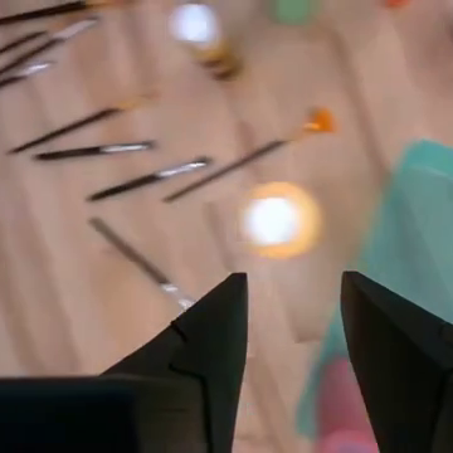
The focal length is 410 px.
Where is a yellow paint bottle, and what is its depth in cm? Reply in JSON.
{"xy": [195, 23], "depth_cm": 29.6}
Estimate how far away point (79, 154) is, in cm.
41.8
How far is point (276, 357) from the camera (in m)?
0.39
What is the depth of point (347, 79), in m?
0.38
